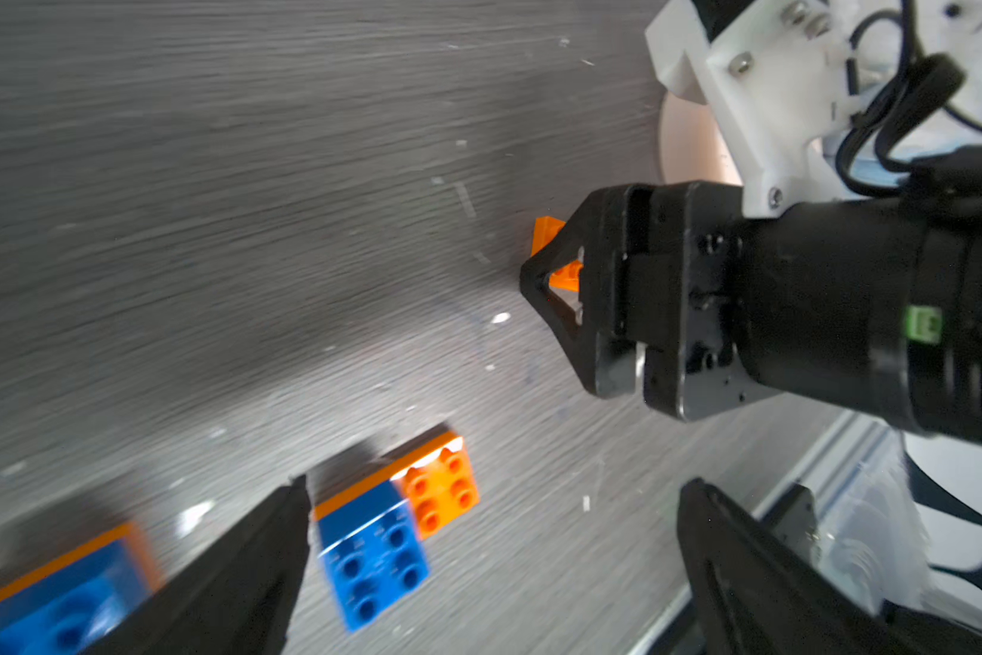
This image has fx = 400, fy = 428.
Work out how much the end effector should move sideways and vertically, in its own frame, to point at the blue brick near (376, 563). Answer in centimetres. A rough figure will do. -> Move the gripper 4cm to the left and 6cm down.
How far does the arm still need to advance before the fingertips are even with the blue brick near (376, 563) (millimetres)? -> The blue brick near (376, 563): 22mm.
